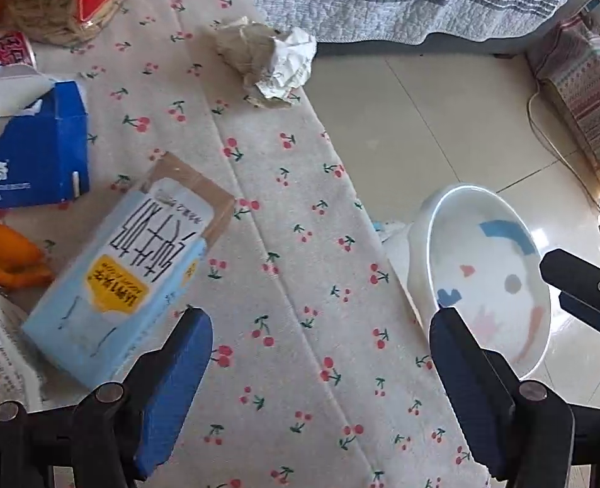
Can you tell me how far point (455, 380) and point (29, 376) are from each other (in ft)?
0.673

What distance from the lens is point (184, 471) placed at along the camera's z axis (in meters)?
0.177

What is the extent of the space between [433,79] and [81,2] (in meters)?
0.873

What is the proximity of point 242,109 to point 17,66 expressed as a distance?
0.162m

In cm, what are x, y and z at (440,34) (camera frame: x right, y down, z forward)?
(31.7, -47.6, 74.7)

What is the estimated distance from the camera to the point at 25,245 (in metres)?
0.170

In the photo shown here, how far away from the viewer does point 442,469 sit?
0.749 ft

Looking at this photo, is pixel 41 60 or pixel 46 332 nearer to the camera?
pixel 46 332

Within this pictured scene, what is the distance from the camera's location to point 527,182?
2.893ft

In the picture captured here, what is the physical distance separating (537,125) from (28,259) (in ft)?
4.182

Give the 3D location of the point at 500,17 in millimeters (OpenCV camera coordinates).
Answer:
(463, -523, 699)

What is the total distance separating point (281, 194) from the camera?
0.257 m

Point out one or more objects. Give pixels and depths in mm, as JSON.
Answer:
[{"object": "light blue carton", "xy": [133, 275], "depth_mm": 167}, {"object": "blue torn box", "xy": [7, 142], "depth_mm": 158}, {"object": "crumpled paper ball", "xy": [271, 55], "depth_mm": 236}, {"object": "cherry-print tablecloth", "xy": [309, 419], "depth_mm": 210}]

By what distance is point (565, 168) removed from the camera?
989 millimetres

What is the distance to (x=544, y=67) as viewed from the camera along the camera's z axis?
107.0 centimetres

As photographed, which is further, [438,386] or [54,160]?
[438,386]

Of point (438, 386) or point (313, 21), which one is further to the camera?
point (313, 21)

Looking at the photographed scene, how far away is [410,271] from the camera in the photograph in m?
0.277
